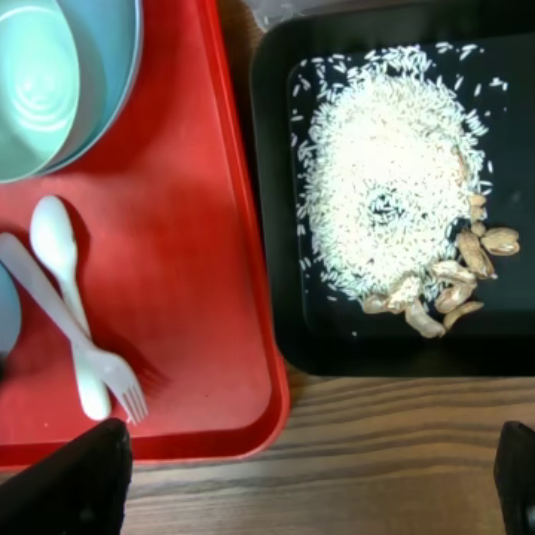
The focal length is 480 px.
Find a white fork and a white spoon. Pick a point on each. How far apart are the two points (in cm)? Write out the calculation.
White fork: at (113, 370), depth ≈ 32.5 cm
White spoon: at (51, 228), depth ≈ 31.5 cm
Gap in the image plane ≈ 10.3 cm
Depth gap = 32.5 - 31.5 = 1.0 cm
Total distance = √(gap in the image plane² + depth gap²) = √(10.3² + 1.0²) = 10.3 cm
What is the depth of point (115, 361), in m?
0.325
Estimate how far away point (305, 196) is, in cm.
28.8
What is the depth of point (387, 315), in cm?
29.3
